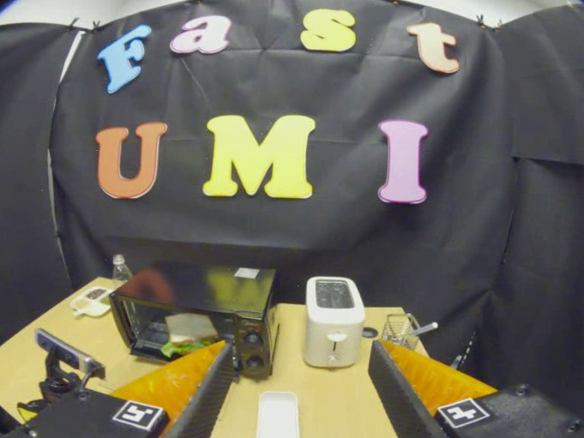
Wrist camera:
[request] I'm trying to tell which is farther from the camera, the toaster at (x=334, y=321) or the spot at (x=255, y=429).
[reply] The toaster at (x=334, y=321).
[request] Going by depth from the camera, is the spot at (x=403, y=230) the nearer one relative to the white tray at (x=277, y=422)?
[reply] No.
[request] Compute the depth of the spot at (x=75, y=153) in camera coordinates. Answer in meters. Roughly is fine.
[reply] Around 0.86 m.
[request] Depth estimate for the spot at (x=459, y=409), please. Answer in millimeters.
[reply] Around 56 mm.
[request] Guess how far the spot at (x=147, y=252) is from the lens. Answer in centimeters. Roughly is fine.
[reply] Around 91 cm.
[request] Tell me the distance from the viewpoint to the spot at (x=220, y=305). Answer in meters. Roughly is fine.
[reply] Around 0.48 m.
